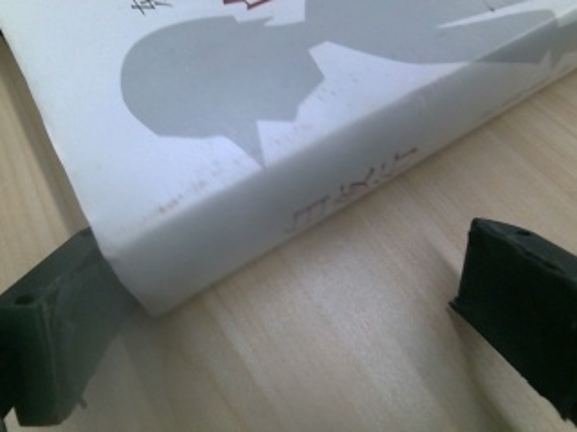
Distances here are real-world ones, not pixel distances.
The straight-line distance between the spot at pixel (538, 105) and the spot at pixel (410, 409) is 110 millimetres.
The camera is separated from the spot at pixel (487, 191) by 120 millimetres.
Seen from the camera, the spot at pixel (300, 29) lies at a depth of 87 millimetres.
